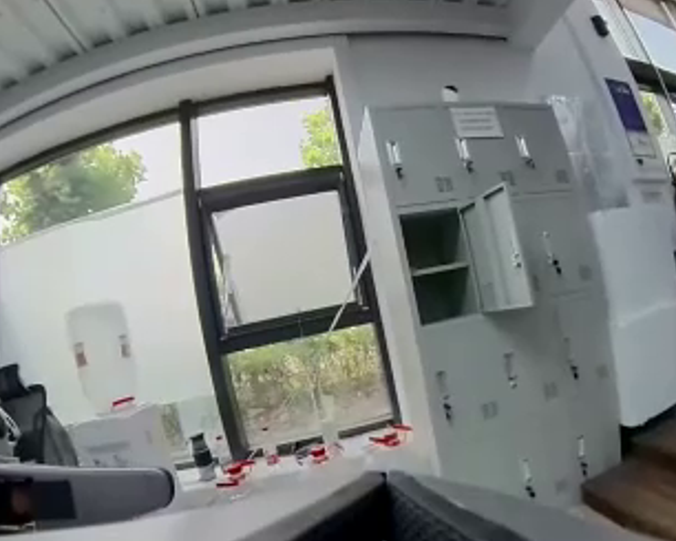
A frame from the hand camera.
> am i right that the surface at (617, 182) is further from camera than the surface at (617, 383)
Options: Yes | No
Yes
> Are the camera and the surface at (171, 40) more than 70 centimetres apart?
Options: No | Yes
Yes
> Tell me the distance from the camera to the surface at (657, 73).
Options: 231 centimetres | 341 centimetres
231 centimetres
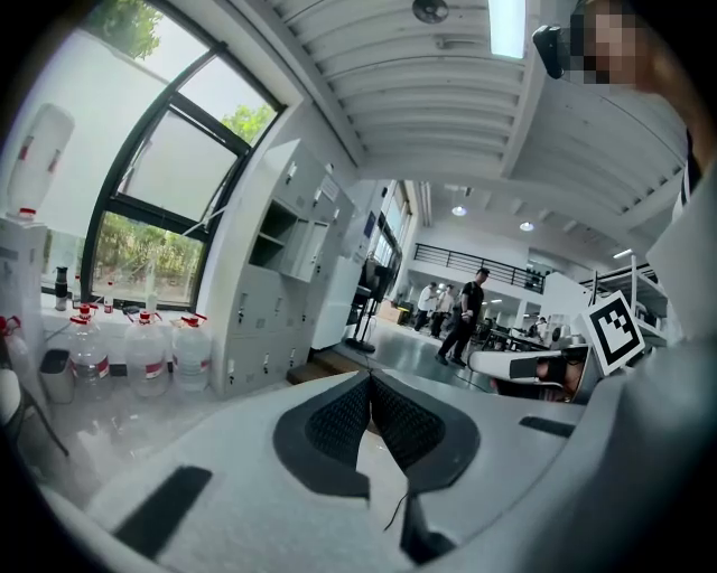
> am i right that the surface at (245, 196) is further from camera than the surface at (326, 284)
Options: Yes | No
No
> Are the camera and the surface at (354, 138) more than 100 centimetres apart?
Options: No | Yes
Yes
> Tell me the distance from the camera to the surface at (517, 228).
Options: 115 centimetres | 451 centimetres | 227 centimetres
451 centimetres
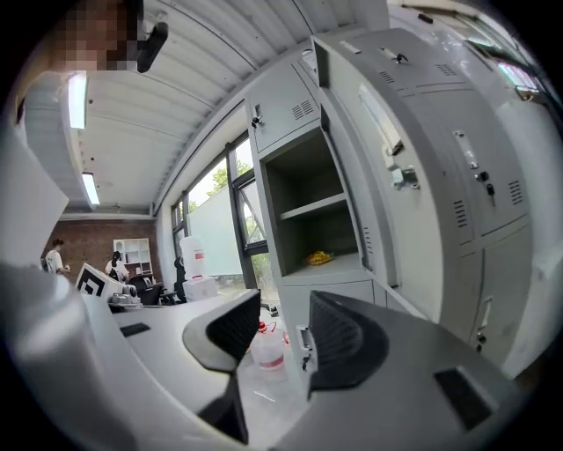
> am i right that the surface at (351, 242) is further from camera than the surface at (259, 133)
Options: No | Yes
Yes
> Are the camera and the surface at (230, 112) more than 280 centimetres apart?
Options: No | Yes
No
> Tell me the distance from the camera to the surface at (193, 264).
Options: 71 centimetres | 40 centimetres | 123 centimetres | 23 centimetres
123 centimetres
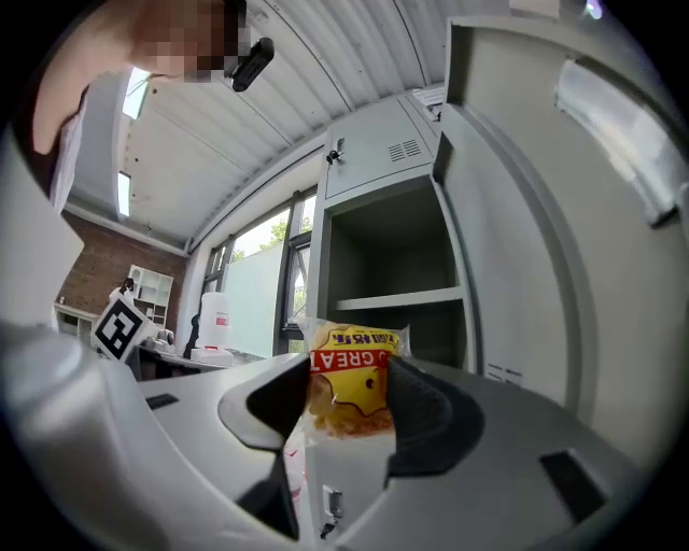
> am i right that the surface at (313, 392) is further from camera than the surface at (276, 206)
Options: No | Yes
No
> Are the camera and the surface at (280, 285) more than 100 centimetres apart?
Options: No | Yes
Yes
> Tell me the distance from the camera to the surface at (350, 215).
Options: 38 centimetres | 18 centimetres | 4 centimetres | 8 centimetres
38 centimetres
